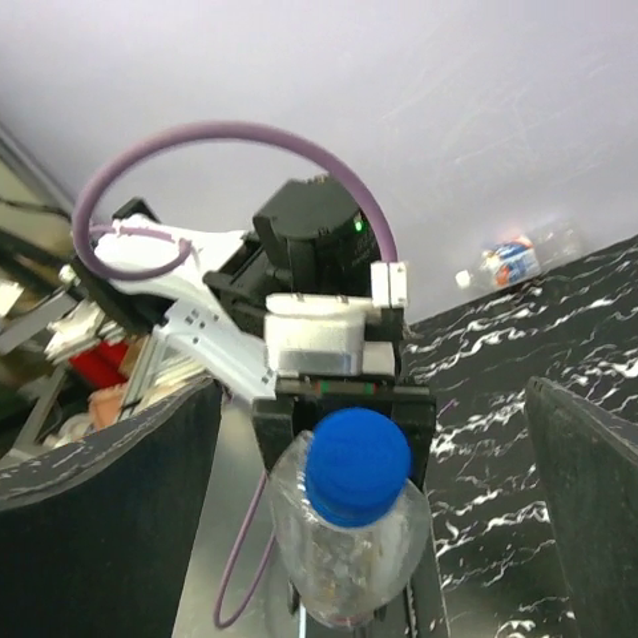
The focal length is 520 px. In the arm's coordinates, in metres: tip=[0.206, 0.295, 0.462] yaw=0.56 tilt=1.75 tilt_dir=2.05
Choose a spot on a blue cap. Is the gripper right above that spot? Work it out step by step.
Blue cap: pixel (359, 455)
Going straight down, the gripper lands at: (387, 411)
Error right in the picture ≈ -0.009 m
Error up in the picture ≈ -0.013 m
Picture right, in the arm's axes = (cos(yaw), sin(yaw)) = (cos(0.56), sin(0.56)) = (0.847, 0.531)
Picture up, in the arm's axes = (-sin(yaw), cos(yaw)) = (-0.531, 0.847)
Move = error right × picture right + error up × picture up = -0.009 × (0.847, 0.531) + (-0.013) × (-0.531, 0.847) = (-0.001, -0.016) m
Goal = tip + move = (0.206, 0.295) + (-0.001, -0.016) = (0.205, 0.279) m
Length of the move = √((-0.001)² + (-0.016)²) = 0.016 m
Lined up (within 0.02 m)? 0.016 < 0.02, so yes
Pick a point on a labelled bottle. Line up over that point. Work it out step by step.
Labelled bottle: pixel (351, 517)
Going straight down, the gripper lands at: (387, 411)
Error right in the picture ≈ -0.016 m
Error up in the picture ≈ -0.025 m
Picture right, in the arm's axes = (cos(yaw), sin(yaw)) = (cos(0.56), sin(0.56)) = (0.847, 0.531)
Picture up, in the arm's axes = (-sin(yaw), cos(yaw)) = (-0.531, 0.847)
Move = error right × picture right + error up × picture up = -0.016 × (0.847, 0.531) + (-0.025) × (-0.531, 0.847) = (0.000, -0.030) m
Goal = tip + move = (0.206, 0.295) + (0.000, -0.030) = (0.206, 0.265) m
Length of the move = √(0.000² + (-0.030)²) = 0.030 m
Lined up to begin with (within 0.02 m)? 0.030 ≥ 0.02, so no
